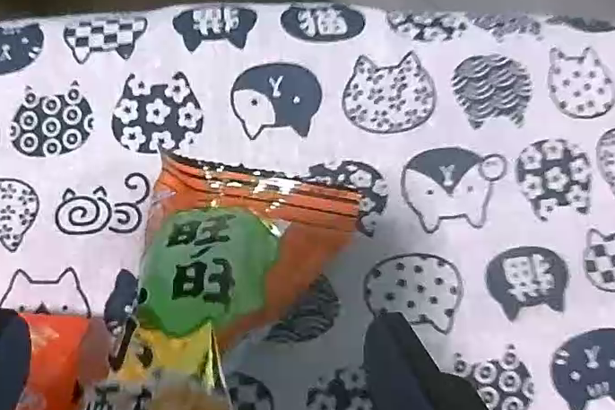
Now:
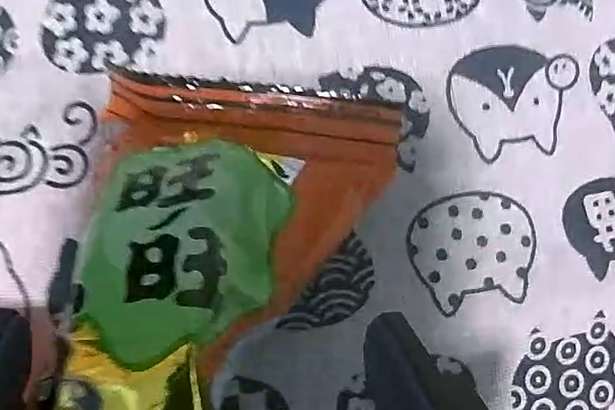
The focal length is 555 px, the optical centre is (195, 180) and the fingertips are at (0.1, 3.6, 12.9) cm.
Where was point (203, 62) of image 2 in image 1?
[228, 152]
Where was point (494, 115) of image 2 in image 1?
[435, 198]
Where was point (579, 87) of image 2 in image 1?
[506, 178]
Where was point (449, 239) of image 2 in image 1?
[396, 286]
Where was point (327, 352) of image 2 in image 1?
[302, 359]
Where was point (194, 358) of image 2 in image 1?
[212, 333]
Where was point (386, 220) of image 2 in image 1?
[349, 270]
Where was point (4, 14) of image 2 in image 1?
[84, 102]
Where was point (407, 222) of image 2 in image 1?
[364, 272]
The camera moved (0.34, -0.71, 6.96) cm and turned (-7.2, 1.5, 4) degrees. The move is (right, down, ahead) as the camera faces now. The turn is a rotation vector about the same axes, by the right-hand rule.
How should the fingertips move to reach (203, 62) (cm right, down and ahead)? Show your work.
Match in image 1: (228, 152)
Lens distortion: small
With the camera's turn undone = (228, 152) rotated by (7.2, -1.5, -4) degrees = (209, 80)
Parallax in y = 80 - 62 = 18 px
Pixels from centre = 80 - 180 = -100 px
Depth = (focal length · move down - pixels from centre · move ahead) / parallax = (555 · (-0.71) - (-100) · 6.96) / 18 = (-394.05 - (-696)) / 18 = 301.95 / 18 = 16.8 cm
Right of the camera = (x - centre x) · depth / focal length = (203 - 195) · 16.8 / 555 = 0.2 cm
Down from the camera = (y - centre y) · depth / focal length = (62 - 180) · 16.8 / 555 = -3.6 cm
Offset = (right, down, depth) - fingertips = (0.2, -3.6, 16.8) - (0.1, 3.6, 12.9) = (0.1, -7.2, 3.9) cm
Between the fingers? no
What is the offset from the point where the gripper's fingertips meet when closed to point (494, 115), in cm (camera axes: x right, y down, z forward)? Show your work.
Match in image 1: (435, 198)
Lens distortion: too large to triangulate
Estimated depth ≈ 15.4 cm
Right of the camera ≈ 9.3 cm
Down from the camera ≈ -2.0 cm
Offset = (right, down, depth) - fingertips = (9.3, -2.0, 15.4) - (0.1, 3.6, 12.9) = (9.2, -5.6, 2.5) cm
Between the fingers? no
